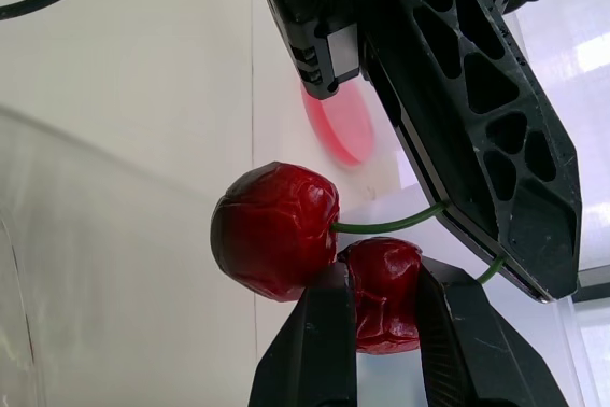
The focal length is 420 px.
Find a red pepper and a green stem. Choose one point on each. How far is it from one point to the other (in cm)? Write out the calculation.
Red pepper: at (273, 241), depth: about 9.4 cm
Green stem: at (496, 266), depth: about 8.7 cm
Gap across the image: about 4.7 cm
Depth gap = 9.4 - 8.7 = 0.7 cm
Distance = sqrt(gap across the image^2 + depth gap^2) = sqrt(4.7^2 + 0.7^2) = 4.8 cm
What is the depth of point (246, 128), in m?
0.410
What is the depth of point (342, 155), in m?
0.553
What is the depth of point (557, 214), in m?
0.082
